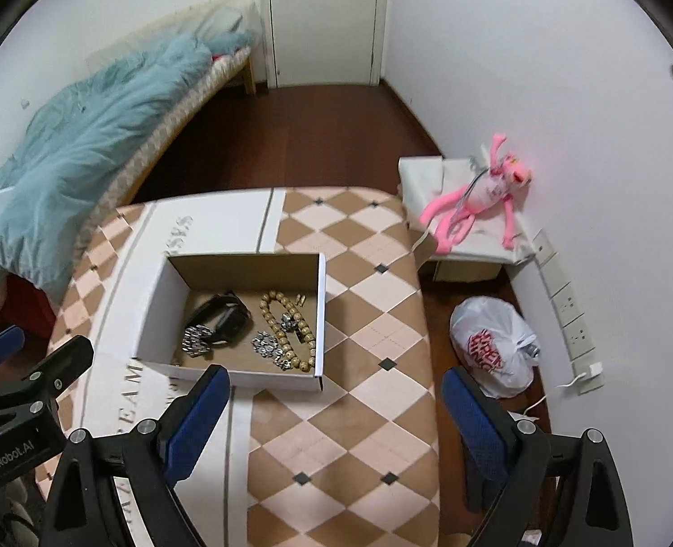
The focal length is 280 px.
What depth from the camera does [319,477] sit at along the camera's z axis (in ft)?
0.684

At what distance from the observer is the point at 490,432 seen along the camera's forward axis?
2.58 inches

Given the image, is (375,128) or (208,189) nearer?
(208,189)

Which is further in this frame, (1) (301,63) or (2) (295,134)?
(1) (301,63)

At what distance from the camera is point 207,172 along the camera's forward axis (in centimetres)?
119.5

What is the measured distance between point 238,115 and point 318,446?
1964mm

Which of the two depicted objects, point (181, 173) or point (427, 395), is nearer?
point (427, 395)

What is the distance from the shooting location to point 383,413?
9.68 inches

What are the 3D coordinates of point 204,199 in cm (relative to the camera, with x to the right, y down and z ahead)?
(-22.0, -12.7, 41.9)

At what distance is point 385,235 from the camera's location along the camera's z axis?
1.225 ft

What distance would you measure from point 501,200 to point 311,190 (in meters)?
0.600

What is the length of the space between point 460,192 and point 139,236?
835 mm

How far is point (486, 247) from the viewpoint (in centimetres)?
69.9

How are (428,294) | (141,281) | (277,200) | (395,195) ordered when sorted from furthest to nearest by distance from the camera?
(395,195) → (428,294) → (277,200) → (141,281)

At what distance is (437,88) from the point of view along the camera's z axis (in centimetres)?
108.1

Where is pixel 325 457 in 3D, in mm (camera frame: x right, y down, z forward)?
(-11, 173, 220)

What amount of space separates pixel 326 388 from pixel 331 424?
0.037 meters

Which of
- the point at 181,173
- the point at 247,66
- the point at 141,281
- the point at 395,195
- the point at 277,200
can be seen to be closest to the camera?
the point at 141,281

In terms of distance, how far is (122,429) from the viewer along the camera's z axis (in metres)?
0.212

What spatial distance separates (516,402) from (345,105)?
191.1cm

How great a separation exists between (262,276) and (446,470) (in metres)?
0.676

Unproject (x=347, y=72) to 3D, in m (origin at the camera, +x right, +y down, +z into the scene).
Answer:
(0.090, -1.696, 1.887)

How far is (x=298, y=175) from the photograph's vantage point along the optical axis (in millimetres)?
1170
